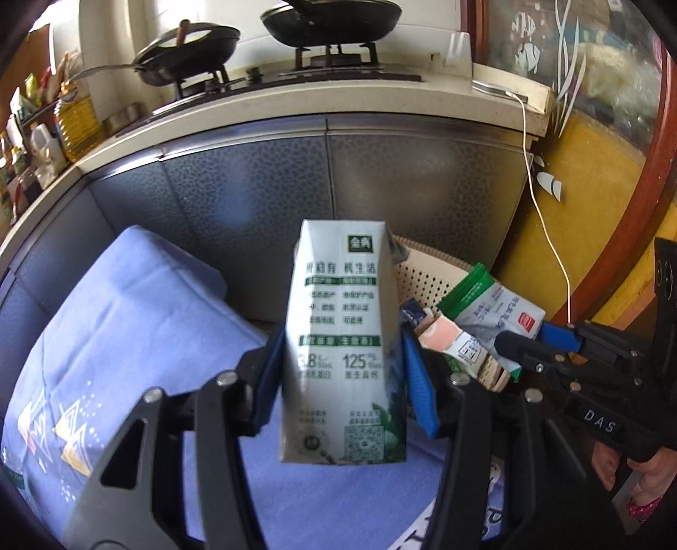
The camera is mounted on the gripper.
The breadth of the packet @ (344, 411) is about 47 mm.
